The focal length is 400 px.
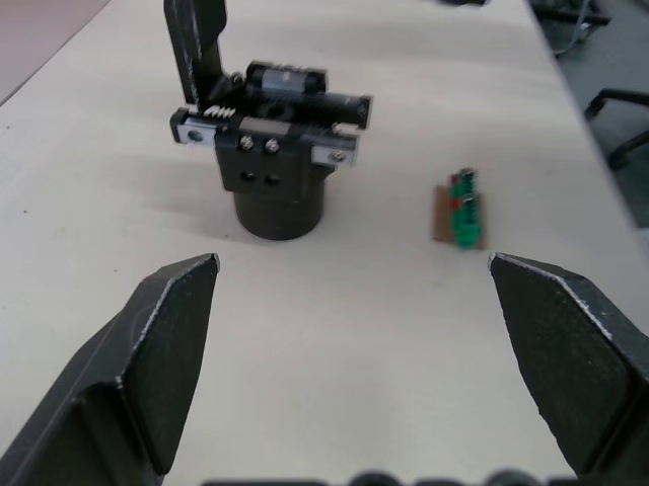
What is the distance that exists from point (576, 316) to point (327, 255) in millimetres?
129

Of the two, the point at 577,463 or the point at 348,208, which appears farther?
the point at 348,208

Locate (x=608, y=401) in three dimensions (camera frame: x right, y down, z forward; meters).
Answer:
(0.046, 0.025, 0.061)

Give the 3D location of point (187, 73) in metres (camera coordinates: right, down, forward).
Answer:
(-0.049, -0.063, 0.145)

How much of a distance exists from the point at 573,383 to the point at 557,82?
0.977 ft

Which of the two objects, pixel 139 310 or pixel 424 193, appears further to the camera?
pixel 424 193

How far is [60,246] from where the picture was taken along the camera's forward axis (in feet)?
0.614

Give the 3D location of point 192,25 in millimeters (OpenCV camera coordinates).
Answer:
(-43, -74, 133)

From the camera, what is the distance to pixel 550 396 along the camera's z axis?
75 mm

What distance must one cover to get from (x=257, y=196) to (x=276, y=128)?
1.29 inches

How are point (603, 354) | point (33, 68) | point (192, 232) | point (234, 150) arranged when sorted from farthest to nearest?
point (33, 68)
point (192, 232)
point (234, 150)
point (603, 354)

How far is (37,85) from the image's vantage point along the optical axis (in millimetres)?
265

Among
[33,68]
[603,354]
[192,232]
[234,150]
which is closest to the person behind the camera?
[603,354]

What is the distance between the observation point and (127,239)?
0.626 feet

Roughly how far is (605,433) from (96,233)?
206 mm

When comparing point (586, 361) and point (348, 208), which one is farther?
point (348, 208)

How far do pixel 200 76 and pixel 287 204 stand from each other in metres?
0.062

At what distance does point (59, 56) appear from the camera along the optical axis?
288 mm

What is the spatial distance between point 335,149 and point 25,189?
172 mm

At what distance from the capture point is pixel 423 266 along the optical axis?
18.8 centimetres

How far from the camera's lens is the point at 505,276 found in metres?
0.091

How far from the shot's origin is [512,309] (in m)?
0.088

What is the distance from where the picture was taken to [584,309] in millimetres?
67
